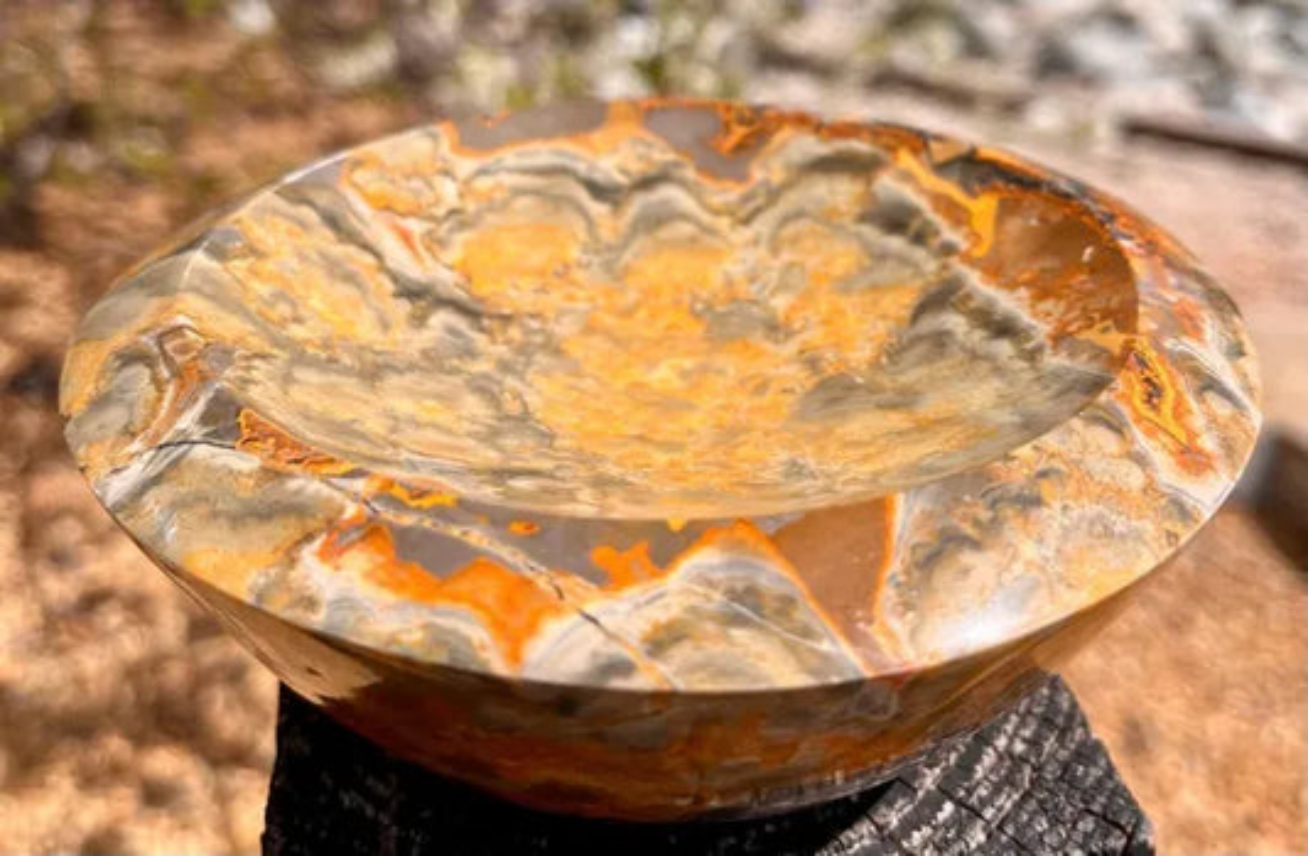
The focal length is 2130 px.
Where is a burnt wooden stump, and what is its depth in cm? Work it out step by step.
Position in the image: (889, 817)
Opposite edges: (271, 803), (1132, 803)
Size in pixels = 1132 - 271 = 861 px
Real size ~ 10.1 cm
Distance from the camera = focal length * real size / size in pixels = 2130 * 10.1 / 861 = 25.0 cm
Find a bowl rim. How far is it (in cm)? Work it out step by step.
Position in the image: (1142, 403)
Opposite edges: (62, 413), (1250, 423)
Size in pixels = sqrt((1250 - 62)**2 + (423 - 413)**2) = 1188 px
Real size ~ 12.2 cm
Distance from the camera = focal length * real size / size in pixels = 2130 * 12.2 / 1188 = 21.9 cm
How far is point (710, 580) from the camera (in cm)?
19.3
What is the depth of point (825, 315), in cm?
27.6
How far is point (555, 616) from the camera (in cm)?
19.0
